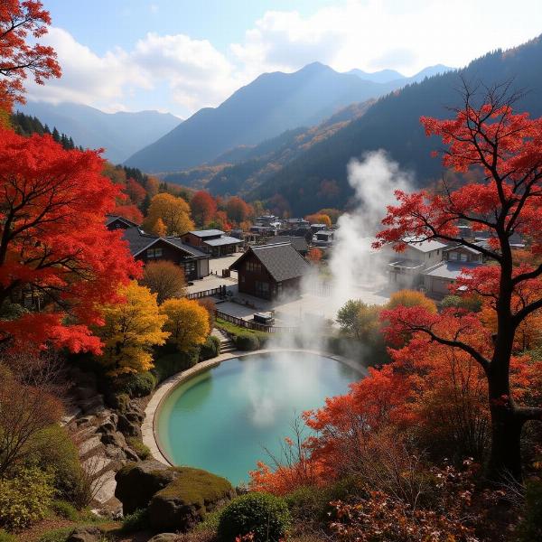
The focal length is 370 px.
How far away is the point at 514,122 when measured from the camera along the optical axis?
7.75 m

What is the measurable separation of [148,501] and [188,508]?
1.70m

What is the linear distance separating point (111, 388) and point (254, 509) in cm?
1220

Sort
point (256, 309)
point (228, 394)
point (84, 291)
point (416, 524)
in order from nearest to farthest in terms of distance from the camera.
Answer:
1. point (416, 524)
2. point (84, 291)
3. point (228, 394)
4. point (256, 309)

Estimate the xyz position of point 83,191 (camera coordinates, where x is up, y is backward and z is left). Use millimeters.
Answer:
(1813, -8398, 4299)

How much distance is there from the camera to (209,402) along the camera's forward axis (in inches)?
766

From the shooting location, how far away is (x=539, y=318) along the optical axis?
13.2m

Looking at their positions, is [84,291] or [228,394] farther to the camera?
[228,394]

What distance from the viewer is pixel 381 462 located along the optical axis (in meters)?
7.71

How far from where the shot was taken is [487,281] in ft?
31.3

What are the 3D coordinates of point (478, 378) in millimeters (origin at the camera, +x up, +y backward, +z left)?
(-2936, -9961, -5639)

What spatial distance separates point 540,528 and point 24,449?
11.5 metres

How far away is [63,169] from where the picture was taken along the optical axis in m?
7.91

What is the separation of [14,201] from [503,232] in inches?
431

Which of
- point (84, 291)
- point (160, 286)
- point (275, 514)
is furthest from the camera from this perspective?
point (160, 286)

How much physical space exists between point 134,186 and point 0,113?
61.4 meters

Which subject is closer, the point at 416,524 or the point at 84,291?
the point at 416,524

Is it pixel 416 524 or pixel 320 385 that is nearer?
pixel 416 524

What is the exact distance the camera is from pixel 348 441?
29.9ft

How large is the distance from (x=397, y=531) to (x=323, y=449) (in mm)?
5409

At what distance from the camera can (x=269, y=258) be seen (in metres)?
35.5

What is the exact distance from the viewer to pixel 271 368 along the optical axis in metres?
23.3

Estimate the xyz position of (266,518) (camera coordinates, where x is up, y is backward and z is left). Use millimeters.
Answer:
(-4798, -7086, 96)
